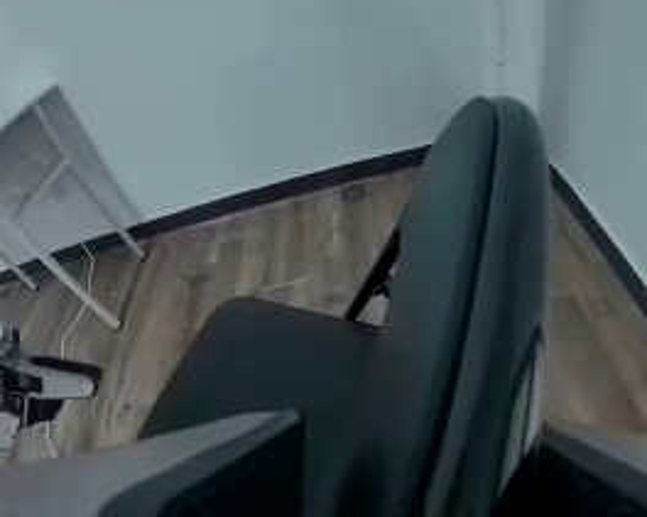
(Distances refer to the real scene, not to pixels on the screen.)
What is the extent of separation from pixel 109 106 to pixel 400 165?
116.8cm

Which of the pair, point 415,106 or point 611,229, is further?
point 415,106

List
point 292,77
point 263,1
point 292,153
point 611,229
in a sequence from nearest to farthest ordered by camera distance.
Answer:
1. point 611,229
2. point 263,1
3. point 292,77
4. point 292,153

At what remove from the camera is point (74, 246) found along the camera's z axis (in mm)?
1799

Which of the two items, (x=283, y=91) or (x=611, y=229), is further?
(x=283, y=91)

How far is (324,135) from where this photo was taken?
1.387 meters

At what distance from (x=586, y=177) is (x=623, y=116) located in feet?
0.976

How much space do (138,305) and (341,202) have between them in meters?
0.917

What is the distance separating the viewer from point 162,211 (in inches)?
65.55

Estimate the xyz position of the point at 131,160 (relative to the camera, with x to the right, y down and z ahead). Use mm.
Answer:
(-806, -390, 1469)

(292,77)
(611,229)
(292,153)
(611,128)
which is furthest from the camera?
(292,153)

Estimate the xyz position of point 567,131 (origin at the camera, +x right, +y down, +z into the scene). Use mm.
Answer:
(769, -411, 971)

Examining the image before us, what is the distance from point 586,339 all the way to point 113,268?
1.904 metres

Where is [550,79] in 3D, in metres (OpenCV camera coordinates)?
(0.719, -0.588, 0.969)

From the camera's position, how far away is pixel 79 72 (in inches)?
46.81

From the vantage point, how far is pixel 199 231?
1655 mm

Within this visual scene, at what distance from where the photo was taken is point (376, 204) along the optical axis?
4.526ft

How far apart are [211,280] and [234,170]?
454 millimetres

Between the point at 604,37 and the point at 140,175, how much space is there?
170.6 cm

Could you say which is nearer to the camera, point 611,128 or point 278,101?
point 611,128

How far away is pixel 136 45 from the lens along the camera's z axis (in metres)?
1.133

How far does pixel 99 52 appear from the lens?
114.3 cm

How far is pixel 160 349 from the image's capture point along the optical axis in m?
1.272
